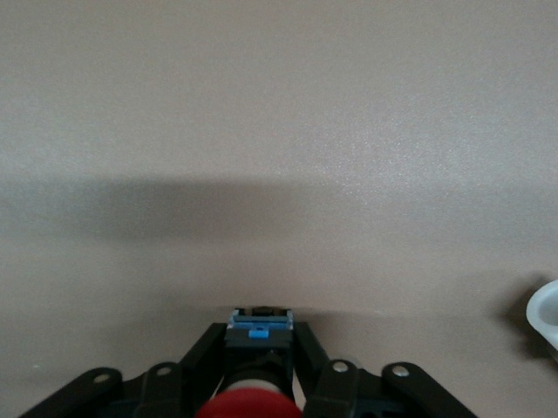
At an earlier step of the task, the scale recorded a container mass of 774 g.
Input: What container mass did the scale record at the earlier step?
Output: 774 g
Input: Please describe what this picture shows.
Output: The picture shows a plain, pale surface with soft shadows, a black gripper with red and blue parts at the bottom edge, and a white, rounded object partly visible at the right edge.
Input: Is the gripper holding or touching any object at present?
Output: No, the gripper does not appear to be holding or touching any object.
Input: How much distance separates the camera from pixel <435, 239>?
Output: about 169 mm
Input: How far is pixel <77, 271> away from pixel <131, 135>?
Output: about 74 mm
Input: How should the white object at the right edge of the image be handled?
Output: Centre it in view, then grasp gently.
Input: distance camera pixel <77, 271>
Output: about 170 mm
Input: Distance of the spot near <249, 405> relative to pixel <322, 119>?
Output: about 124 mm
